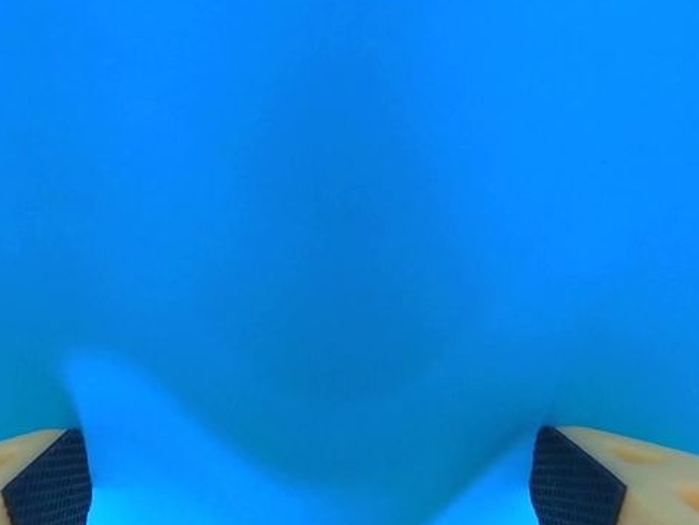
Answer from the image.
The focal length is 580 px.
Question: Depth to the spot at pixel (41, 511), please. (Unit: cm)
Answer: 7.7 centimetres

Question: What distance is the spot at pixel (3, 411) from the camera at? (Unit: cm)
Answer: 8.4 centimetres

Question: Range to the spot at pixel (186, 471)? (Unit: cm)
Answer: 9.0 centimetres

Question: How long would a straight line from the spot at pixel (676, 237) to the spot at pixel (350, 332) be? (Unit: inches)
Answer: 1.8 inches

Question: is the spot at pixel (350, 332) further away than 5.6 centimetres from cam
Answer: yes

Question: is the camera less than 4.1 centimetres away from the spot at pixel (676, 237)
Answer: no

